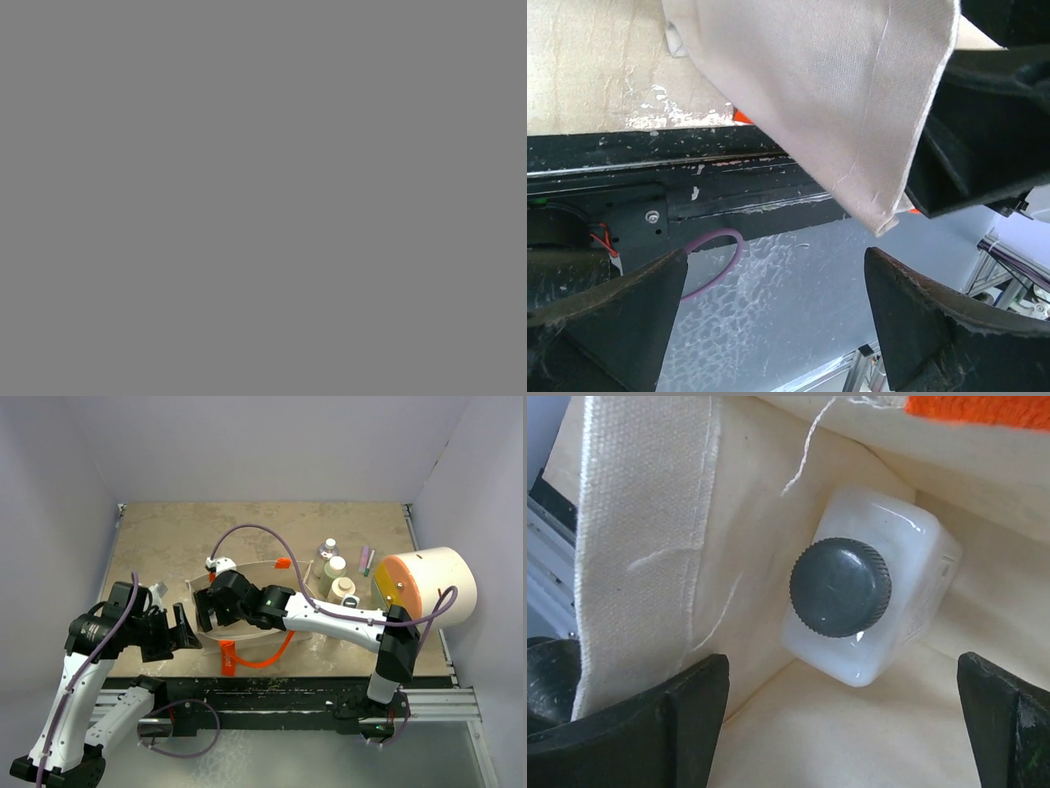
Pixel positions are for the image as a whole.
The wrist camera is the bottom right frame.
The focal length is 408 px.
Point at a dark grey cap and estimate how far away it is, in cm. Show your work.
Location: (839, 588)
Edge pixels: (789, 588), (890, 588)
Size in pixels = 890 - 789 = 101 px
Actual size ≈ 3.6 cm
Distance from the camera = focal length * actual size / size in pixels = 408 * 3.6 / 101 = 14.5 cm
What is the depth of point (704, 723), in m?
0.125
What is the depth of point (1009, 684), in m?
0.109
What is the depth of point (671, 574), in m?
0.105
